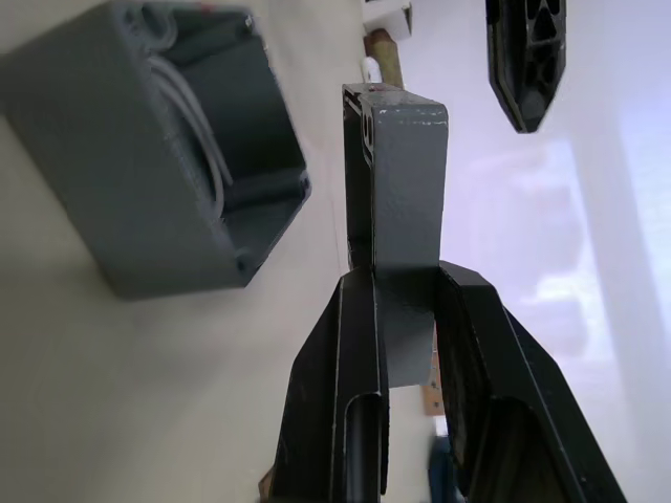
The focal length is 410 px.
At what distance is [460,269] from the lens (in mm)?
89

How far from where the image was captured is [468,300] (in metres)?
0.07

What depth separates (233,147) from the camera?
0.17 metres

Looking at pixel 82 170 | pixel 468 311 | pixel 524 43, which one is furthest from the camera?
pixel 524 43

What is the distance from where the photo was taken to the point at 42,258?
98mm

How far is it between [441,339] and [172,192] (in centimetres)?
6.8

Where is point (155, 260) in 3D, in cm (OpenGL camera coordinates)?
(-4.7, -0.3, -10.6)

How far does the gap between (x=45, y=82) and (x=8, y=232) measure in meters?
0.04

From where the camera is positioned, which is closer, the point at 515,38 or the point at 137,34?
the point at 137,34

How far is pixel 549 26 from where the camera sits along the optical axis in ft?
0.54

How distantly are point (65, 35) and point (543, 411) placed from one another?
0.11 m

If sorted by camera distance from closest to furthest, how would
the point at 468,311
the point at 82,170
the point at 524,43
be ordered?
the point at 468,311
the point at 82,170
the point at 524,43

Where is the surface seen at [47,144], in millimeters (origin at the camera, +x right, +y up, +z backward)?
(-67, 24, -95)

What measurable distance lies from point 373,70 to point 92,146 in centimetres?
62.0

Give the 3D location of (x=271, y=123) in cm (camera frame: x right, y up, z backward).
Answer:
(-2.5, 4.9, -15.9)

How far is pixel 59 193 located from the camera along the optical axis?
100 millimetres

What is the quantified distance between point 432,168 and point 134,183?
0.07m

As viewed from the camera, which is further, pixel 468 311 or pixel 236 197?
pixel 236 197

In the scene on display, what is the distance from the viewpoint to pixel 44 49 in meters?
0.09

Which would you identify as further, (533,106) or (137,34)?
(533,106)

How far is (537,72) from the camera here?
0.556 feet

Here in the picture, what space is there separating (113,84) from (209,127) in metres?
0.07

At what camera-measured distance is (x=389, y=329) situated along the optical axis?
0.10m
